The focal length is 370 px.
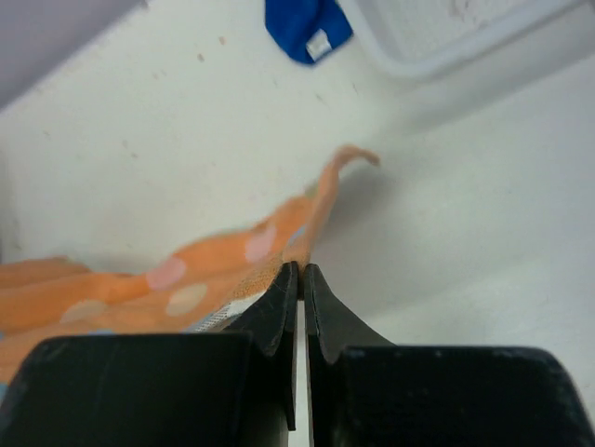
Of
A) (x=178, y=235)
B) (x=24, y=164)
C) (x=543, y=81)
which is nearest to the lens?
(x=543, y=81)

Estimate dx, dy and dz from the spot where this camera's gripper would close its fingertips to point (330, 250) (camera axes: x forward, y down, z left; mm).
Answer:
(249, 4, -29)

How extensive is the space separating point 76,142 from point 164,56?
19.1cm

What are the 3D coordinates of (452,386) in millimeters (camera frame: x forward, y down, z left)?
(31, 13, -13)

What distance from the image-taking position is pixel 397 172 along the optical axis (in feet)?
1.25

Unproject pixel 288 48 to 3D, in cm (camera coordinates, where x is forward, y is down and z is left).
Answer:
(41.9, -20.8, 1.9)

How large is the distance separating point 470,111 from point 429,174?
7.3cm

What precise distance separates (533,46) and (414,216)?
0.20 meters

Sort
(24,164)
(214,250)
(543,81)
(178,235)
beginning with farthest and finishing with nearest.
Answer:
(24,164)
(178,235)
(214,250)
(543,81)

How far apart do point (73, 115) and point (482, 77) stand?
1.850 ft

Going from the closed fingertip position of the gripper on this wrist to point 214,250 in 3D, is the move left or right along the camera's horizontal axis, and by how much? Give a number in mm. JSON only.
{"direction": "left", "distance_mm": 104}

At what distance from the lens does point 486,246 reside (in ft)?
1.14

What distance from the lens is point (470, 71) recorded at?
362 mm

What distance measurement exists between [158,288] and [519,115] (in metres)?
0.43

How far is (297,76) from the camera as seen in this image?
0.43 m

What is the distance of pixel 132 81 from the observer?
0.52m

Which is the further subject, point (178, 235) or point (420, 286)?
point (178, 235)

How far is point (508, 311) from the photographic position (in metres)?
0.34

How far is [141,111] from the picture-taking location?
0.51 meters

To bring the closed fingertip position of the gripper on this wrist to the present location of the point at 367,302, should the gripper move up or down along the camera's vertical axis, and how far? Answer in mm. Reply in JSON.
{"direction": "down", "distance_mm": 58}

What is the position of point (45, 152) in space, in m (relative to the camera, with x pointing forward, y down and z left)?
(0.569, -0.121, 0.409)

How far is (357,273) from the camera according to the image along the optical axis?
1.269 ft

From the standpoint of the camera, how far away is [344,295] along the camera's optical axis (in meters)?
0.39

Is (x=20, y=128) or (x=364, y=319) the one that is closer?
(x=364, y=319)

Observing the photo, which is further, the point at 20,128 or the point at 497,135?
the point at 20,128

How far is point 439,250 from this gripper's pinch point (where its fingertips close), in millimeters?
250

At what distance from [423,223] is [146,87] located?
1.362 feet
